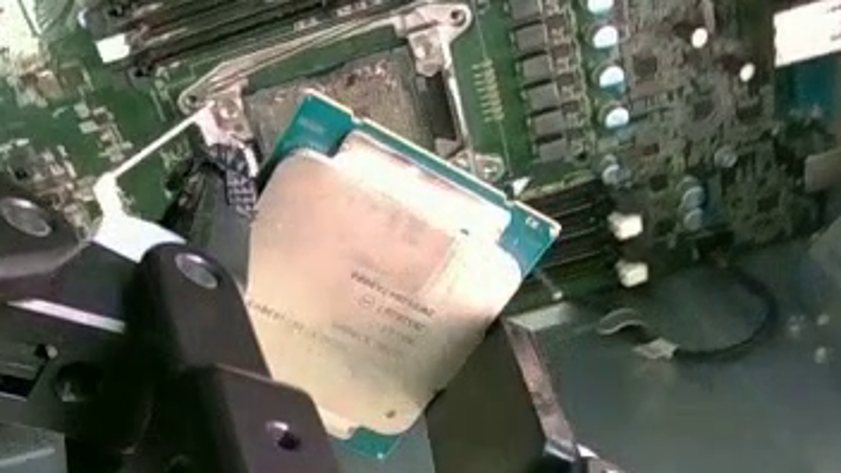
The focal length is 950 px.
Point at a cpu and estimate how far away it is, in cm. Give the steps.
Position in the image: (378, 299)
Edge pixels: (252, 219), (475, 344)
Size in the image = sqrt((475 - 252)**2 + (344 - 219)**2) = 256 px
True size ~ 4.3 cm
Distance from the camera = focal length * true size / size in the image = 950 * 4.3 / 256 = 16.0 cm
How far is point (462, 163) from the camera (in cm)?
33.7
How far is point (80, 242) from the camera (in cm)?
11.2
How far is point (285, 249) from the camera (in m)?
0.147
